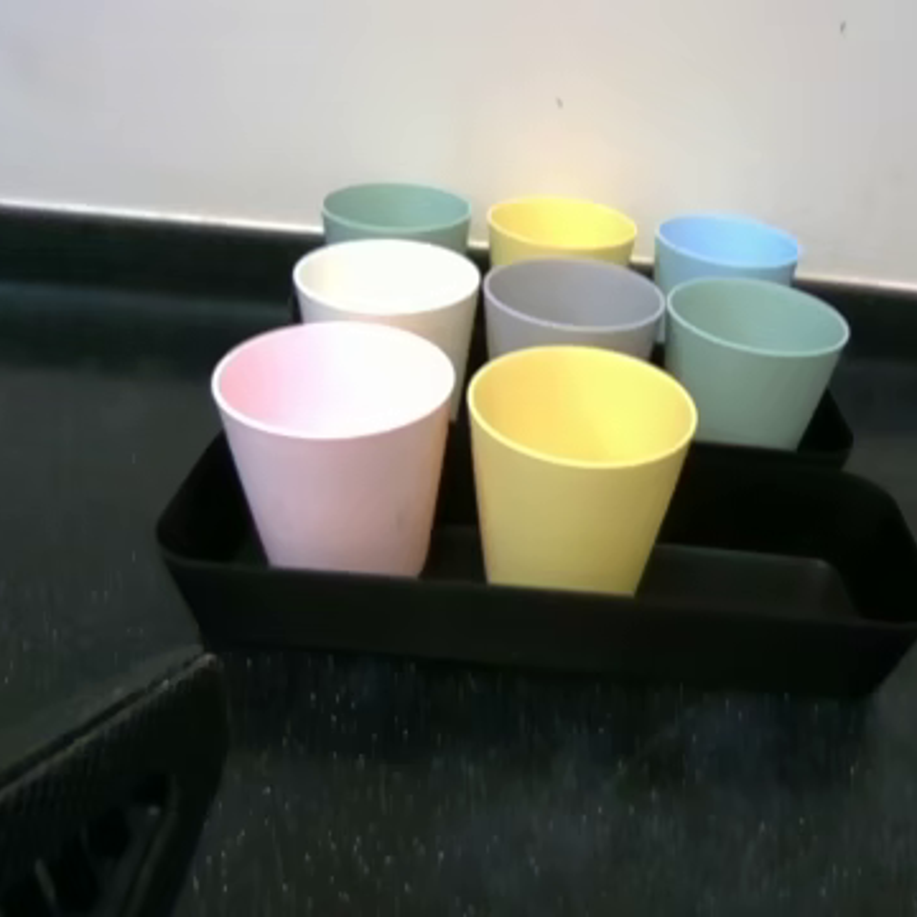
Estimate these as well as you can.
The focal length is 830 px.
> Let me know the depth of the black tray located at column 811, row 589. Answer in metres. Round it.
approx. 0.34 metres
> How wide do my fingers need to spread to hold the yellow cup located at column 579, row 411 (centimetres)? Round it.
approx. 6 centimetres
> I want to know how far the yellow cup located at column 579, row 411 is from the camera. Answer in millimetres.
approx. 304 millimetres
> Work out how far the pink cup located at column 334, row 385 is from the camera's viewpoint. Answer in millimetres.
approx. 299 millimetres
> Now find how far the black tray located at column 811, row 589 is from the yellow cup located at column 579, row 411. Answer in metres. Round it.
approx. 0.12 metres
